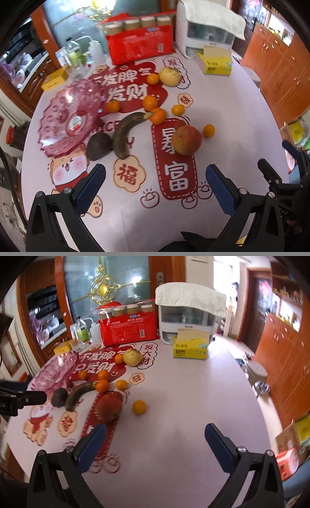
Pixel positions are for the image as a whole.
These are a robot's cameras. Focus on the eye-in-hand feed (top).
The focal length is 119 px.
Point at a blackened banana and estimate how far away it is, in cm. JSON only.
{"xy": [125, 134], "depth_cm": 29.6}
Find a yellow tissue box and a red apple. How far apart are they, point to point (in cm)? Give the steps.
Yellow tissue box: pixel (215, 61), depth ≈ 36.6 cm
Red apple: pixel (186, 140), depth ≈ 24.3 cm
Gap across the image ≈ 33.9 cm
Depth gap = 36.6 - 24.3 = 12.3 cm
Straight-line distance = √(gap across the image² + depth gap²) = √(33.9² + 12.3²) = 36.1 cm
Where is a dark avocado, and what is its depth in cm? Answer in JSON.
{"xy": [98, 144], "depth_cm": 25.4}
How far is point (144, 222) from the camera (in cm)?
21.8
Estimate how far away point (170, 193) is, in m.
0.247
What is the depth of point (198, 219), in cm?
21.3
